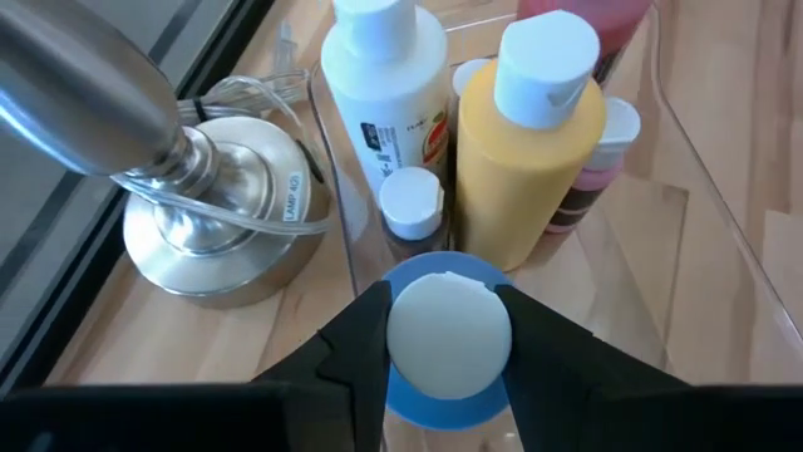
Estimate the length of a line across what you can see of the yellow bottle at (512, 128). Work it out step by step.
Actual span ≈ 4.8 cm
Opposite edges: (462, 97), (579, 170)
Span in the image = √((579 − 462)² + (170 − 97)²) = 138 px
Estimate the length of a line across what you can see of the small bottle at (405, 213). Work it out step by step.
Actual span ≈ 2.5 cm
Opposite edges: (382, 217), (443, 208)
Span in the image = √((443 − 382)² + (217 − 208)²) = 62 px
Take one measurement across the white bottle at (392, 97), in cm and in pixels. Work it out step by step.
Actual span ≈ 4.4 cm
Opposite edges: (336, 100), (448, 95)
Span in the image = √((448 − 336)² + (100 − 95)²) = 112 px
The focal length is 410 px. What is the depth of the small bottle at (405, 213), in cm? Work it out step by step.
Depth = focal length × actual span ÷ span in the image = 410 × 2.5 ÷ 62 = 16.5 cm
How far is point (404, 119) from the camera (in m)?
0.156
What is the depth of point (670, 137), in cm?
28.1
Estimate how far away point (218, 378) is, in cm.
25.7
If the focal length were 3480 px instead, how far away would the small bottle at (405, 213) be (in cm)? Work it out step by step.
Depth = focal length × actual span ÷ span in the image = 3480 × 2.5 ÷ 62 = 140.3 cm
